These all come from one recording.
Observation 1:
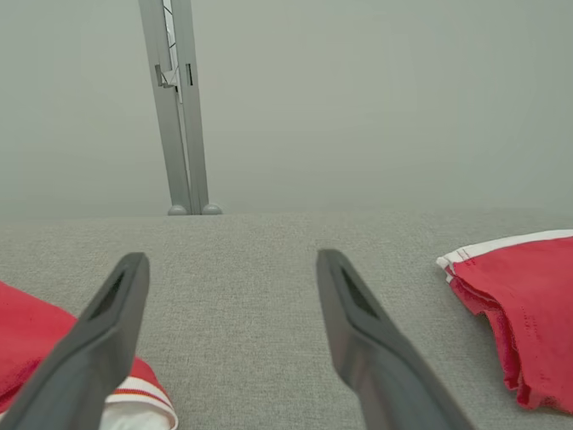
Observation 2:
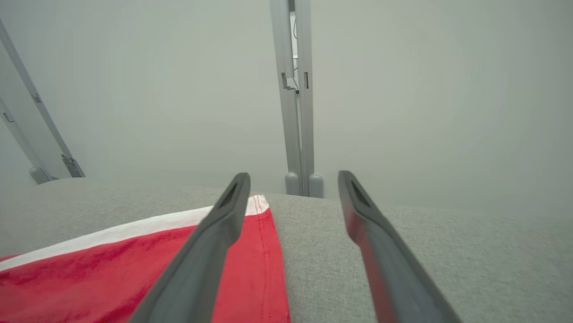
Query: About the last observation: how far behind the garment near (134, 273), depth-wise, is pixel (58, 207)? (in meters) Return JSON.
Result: {"estimate_m": 0.149}
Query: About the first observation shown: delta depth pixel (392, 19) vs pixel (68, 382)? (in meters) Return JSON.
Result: {"estimate_m": 0.610}
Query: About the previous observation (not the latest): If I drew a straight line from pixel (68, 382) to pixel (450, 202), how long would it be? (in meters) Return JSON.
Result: {"estimate_m": 0.828}
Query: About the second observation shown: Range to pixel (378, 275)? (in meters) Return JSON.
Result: {"estimate_m": 0.065}
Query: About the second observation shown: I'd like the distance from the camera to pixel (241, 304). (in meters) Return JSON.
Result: {"estimate_m": 0.170}
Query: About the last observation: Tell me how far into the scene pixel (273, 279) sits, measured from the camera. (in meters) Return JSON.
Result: {"estimate_m": 0.187}
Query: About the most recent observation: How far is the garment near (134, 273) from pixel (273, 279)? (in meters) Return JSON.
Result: {"estimate_m": 0.124}
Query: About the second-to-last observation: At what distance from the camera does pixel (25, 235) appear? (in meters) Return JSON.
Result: {"estimate_m": 0.458}
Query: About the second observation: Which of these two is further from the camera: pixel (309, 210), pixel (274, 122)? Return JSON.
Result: {"estimate": "pixel (274, 122)"}
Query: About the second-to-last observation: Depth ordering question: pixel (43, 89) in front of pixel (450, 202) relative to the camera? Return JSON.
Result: {"estimate": true}
